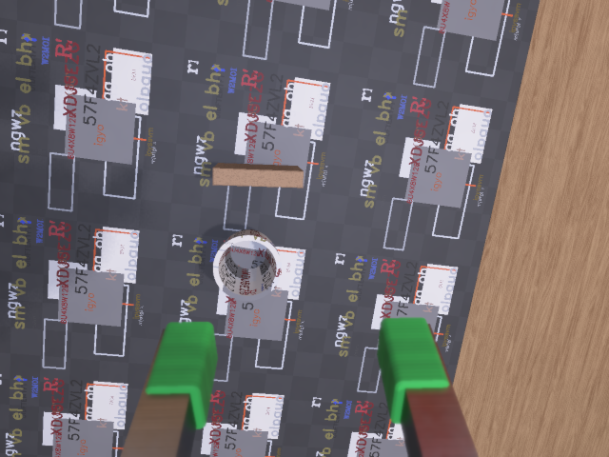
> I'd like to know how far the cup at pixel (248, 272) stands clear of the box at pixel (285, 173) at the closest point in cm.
4.2
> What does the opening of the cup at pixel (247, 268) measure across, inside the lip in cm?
5.1
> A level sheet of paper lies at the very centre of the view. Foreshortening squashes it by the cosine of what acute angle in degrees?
14
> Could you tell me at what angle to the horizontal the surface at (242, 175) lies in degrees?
0
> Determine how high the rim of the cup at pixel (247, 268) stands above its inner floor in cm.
5.8
